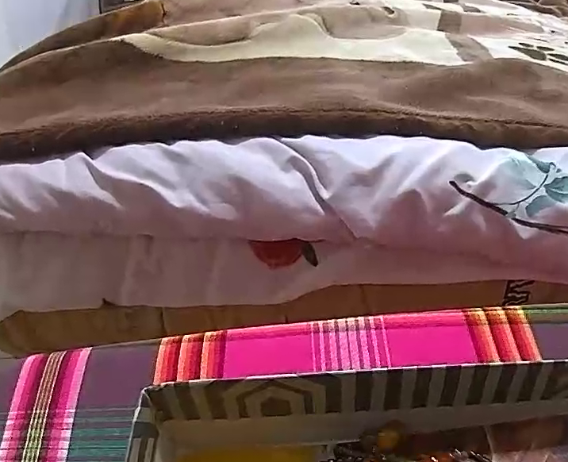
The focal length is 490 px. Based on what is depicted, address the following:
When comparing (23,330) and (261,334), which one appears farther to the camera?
(23,330)

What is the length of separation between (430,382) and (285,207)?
0.307m

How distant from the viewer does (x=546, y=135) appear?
0.493 meters

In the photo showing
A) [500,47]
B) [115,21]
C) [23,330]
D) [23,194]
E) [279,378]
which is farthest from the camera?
[500,47]

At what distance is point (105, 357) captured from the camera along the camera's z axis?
215mm

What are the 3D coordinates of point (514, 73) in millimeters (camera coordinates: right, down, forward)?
(331, -265, 675)

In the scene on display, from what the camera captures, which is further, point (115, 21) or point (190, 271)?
point (115, 21)

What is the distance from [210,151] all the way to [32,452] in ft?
1.105

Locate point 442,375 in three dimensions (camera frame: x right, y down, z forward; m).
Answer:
(0.053, 0.048, 0.152)

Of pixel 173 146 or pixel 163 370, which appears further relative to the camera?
pixel 173 146

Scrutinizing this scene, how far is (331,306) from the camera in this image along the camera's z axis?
49.5cm

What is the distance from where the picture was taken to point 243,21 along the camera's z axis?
29.61 inches

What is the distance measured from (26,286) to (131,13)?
0.549 meters

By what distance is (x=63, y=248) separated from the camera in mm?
476

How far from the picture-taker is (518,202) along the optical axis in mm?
420

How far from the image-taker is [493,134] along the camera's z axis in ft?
1.606

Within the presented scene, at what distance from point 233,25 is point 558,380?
0.730 metres

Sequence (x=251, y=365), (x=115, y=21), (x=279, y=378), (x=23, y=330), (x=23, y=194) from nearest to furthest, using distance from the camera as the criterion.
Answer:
1. (x=279, y=378)
2. (x=251, y=365)
3. (x=23, y=194)
4. (x=23, y=330)
5. (x=115, y=21)

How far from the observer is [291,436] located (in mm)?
165

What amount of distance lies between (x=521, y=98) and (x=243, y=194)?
0.413 metres

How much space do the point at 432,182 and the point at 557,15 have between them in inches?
59.43

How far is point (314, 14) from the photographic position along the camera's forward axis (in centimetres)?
80.7

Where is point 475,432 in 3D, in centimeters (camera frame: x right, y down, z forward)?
(7.1, 7.4, 16.0)
